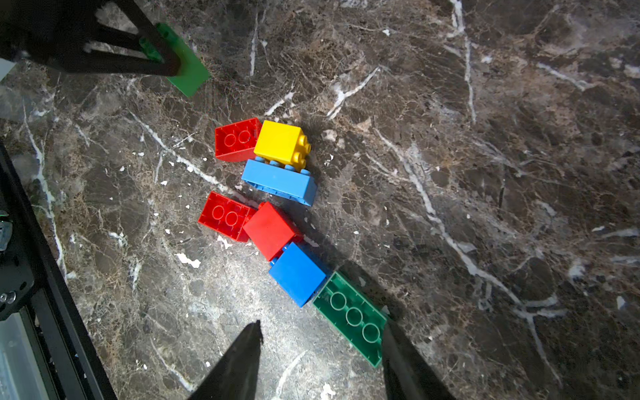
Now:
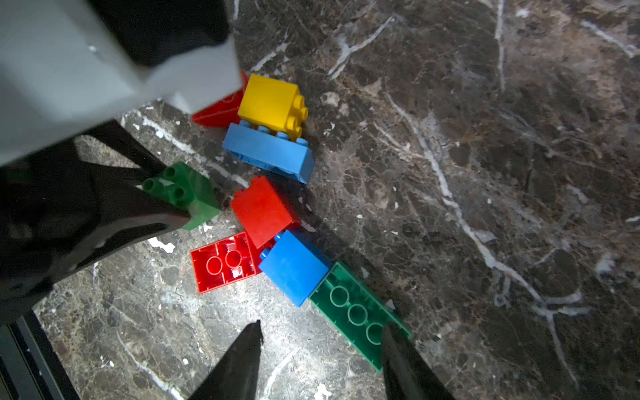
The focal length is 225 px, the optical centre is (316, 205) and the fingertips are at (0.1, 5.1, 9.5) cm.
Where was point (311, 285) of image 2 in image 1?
[311, 289]
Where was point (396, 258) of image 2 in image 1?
[389, 268]
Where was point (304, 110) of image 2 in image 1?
[307, 145]
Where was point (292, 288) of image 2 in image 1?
[295, 292]
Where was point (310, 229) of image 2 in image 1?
[314, 244]
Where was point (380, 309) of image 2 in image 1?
[373, 311]
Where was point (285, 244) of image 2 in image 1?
[290, 254]
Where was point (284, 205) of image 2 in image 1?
[286, 222]
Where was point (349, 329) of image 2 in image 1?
[348, 330]
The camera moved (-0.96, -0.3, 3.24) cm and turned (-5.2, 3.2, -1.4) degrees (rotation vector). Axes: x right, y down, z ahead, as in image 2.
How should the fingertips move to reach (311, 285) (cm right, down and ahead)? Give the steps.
Match in image 1: (311, 289)
Lens distortion: small
With the camera's turn undone = (311, 289) rotated by (5.2, -3.2, 1.4) degrees = (297, 266)
Parallax in y = 266 − 285 = -19 px
Pixels from centre = 266 − 205 = 61 px
Depth = (focal length × move down − pixels from centre × move ahead) ÷ parallax = (225 × (-0.3) − 61 × 3.24) ÷ (-19) = (-67.5 − 197.64) ÷ (-19) = -265.14 ÷ (-19) = 14.0 cm
Right of the camera ≈ -0.3 cm
Down from the camera ≈ 4.7 cm
From the fingertips = (right, down, depth) − fingertips = (-0.3, 4.7, 14.0) − (0.1, 5.1, 9.5) = (-0.4, -0.4, 4.5) cm
Between the fingers? no
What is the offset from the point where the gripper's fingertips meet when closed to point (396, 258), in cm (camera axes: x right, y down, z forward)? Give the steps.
Match in image 1: (389, 268)
Lens distortion: small
With the camera's turn undone = (389, 268) rotated by (5.2, -3.2, 1.4) degrees = (373, 247)
Parallax in x = 373 − 396 = -23 px
Pixels from centre = 373 − 316 = 57 px
Depth = (focal length × move right − pixels from centre × move ahead) ÷ parallax = (225 × (-0.96) − 57 × 3.24) ÷ (-23) = (-216 − 184.68) ÷ (-23) = -400.68 ÷ (-23) = 17.4 cm
Right of the camera ≈ 6.2 cm
Down from the camera ≈ 3.8 cm
From the fingertips = (right, down, depth) − fingertips = (6.2, 3.8, 17.4) − (0.1, 5.1, 9.5) = (6.1, -1.3, 7.9) cm
Between the fingers? no
